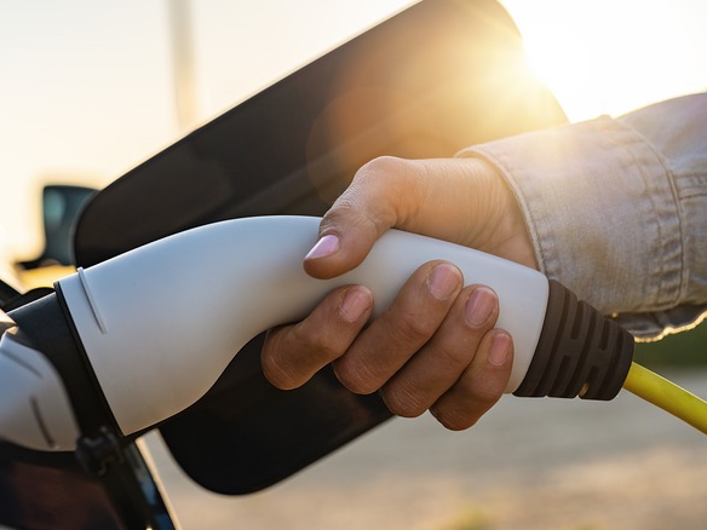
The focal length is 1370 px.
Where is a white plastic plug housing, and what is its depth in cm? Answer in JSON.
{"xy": [243, 297], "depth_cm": 48.4}
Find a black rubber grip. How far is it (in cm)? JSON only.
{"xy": [578, 351], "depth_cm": 54.1}
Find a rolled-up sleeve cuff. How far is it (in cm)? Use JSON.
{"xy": [598, 212], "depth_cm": 61.4}
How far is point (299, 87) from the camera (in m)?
0.588
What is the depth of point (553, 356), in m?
0.539
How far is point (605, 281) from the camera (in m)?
0.622
